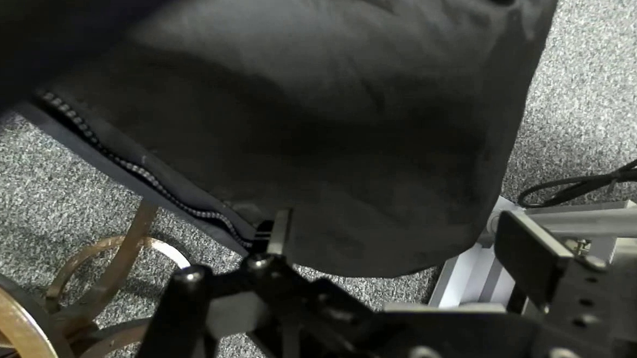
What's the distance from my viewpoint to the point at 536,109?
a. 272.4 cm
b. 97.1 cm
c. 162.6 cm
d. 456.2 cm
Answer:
b. 97.1 cm
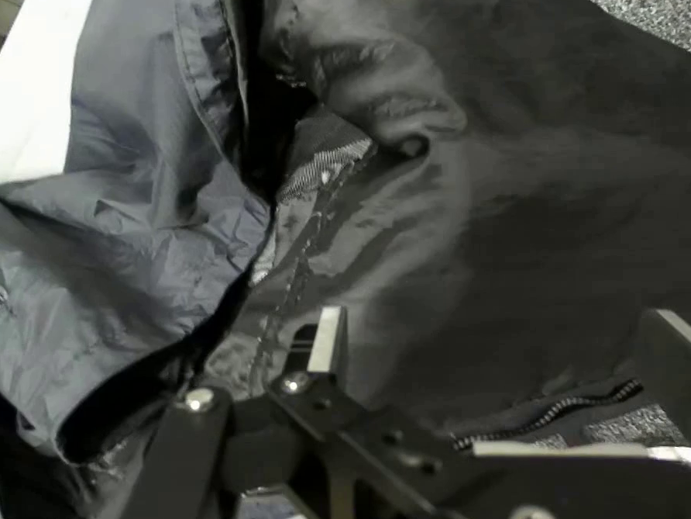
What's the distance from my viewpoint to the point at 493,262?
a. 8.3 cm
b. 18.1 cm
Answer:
b. 18.1 cm
